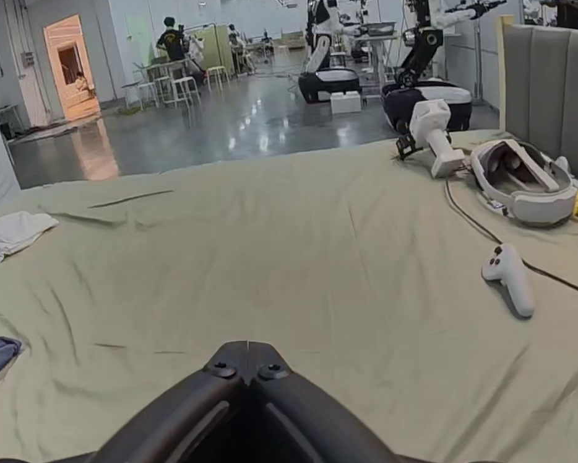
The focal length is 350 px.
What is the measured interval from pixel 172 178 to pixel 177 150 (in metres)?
2.287

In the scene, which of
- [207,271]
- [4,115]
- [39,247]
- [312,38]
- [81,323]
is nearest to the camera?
[81,323]

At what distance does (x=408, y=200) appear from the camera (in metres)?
0.746

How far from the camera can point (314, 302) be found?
1.700ft

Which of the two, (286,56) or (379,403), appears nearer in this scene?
(379,403)

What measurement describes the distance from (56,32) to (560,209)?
28.158 feet

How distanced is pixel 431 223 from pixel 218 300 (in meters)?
0.423

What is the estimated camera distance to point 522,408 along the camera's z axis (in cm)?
31.2

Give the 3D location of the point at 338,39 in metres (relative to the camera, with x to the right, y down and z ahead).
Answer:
(0.713, -2.536, 4.213)

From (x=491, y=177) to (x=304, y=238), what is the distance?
0.476 metres

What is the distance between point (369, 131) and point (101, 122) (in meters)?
4.843

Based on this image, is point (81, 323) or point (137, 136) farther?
point (137, 136)

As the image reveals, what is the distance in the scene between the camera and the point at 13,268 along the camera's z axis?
2.187 feet

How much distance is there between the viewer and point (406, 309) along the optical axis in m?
0.480

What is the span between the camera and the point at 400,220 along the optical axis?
682 millimetres

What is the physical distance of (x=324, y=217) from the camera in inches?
28.76

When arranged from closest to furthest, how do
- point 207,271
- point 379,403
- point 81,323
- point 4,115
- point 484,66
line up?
point 379,403, point 81,323, point 207,271, point 484,66, point 4,115

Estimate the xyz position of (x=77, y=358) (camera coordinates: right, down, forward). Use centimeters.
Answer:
(-30.5, 19.7, 43.8)

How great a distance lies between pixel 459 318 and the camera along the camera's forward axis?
44.9 cm

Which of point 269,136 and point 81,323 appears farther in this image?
point 269,136

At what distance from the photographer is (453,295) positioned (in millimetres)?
486

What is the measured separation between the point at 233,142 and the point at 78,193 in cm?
217.3

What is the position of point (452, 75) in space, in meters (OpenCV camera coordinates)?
(2.066, -1.844, 3.764)
